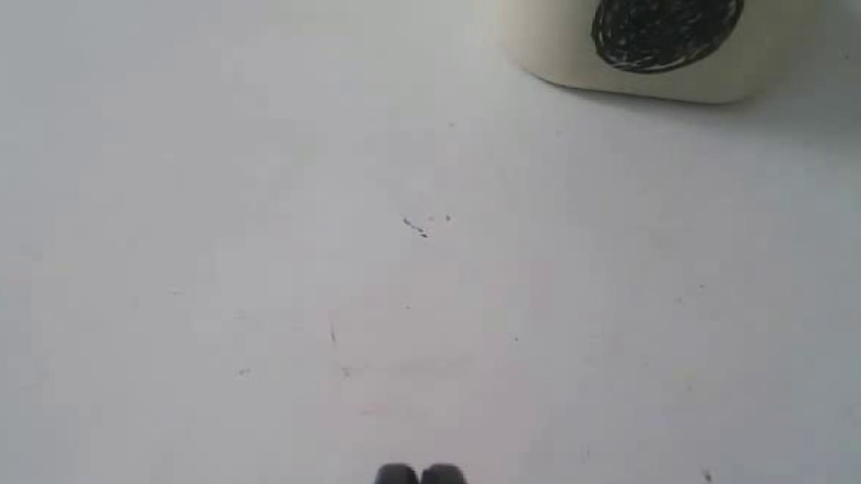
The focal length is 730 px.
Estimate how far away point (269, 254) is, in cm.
29.7
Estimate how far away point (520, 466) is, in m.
0.250
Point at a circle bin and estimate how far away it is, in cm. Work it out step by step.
Position in the image: (664, 45)
Endpoints: (509, 51), (796, 51)
Span in pixels = 796 - 509 = 287 px
True span ≈ 14.7 cm
Depth = focal length × true span / span in pixels = 730 × 14.7 / 287 = 37.4 cm
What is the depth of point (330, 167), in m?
0.336
